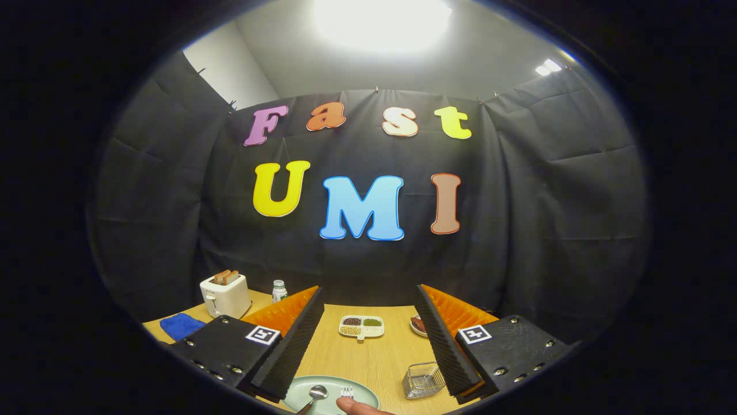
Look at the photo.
How far is pixel (467, 139) from me, looking through this camera?
Approx. 81.5 cm.
Looking at this photo, what's the depth of pixel (231, 119)?
Approx. 84.8 cm.
checking depth order, pixel (403, 78) or pixel (483, 124) nearer the camera?
Pixel (483, 124).
I want the one farther from the camera, pixel (345, 169) or pixel (434, 324).
Pixel (345, 169).
Give me the direct distance from pixel (403, 78) to pixel (434, 324).
Approx. 220.0 cm.
